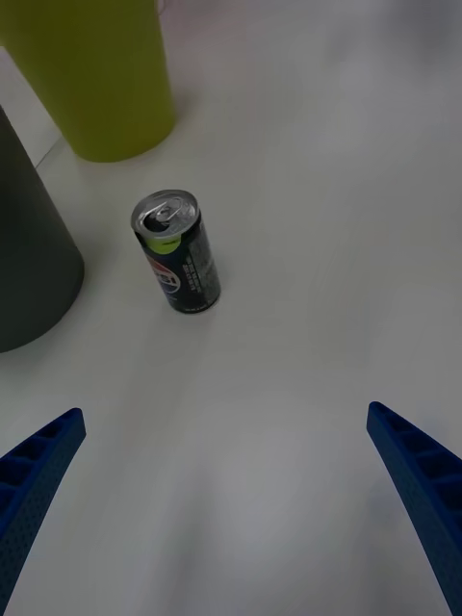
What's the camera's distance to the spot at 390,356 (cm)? The spot at 390,356 sits about 30.0 cm away.
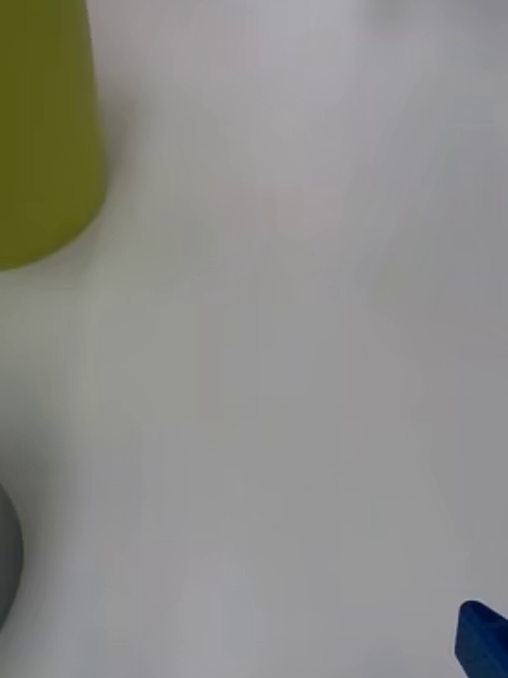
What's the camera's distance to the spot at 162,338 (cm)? The spot at 162,338 sits about 46.9 cm away.
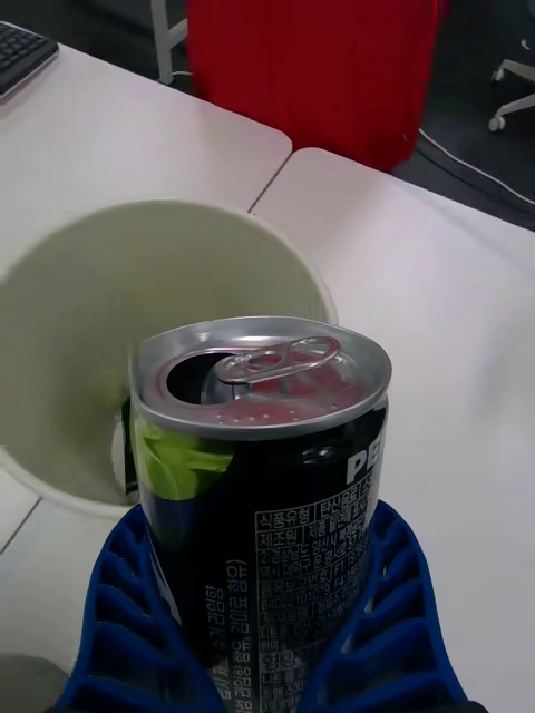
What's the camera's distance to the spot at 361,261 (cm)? The spot at 361,261 sits about 57.3 cm away.
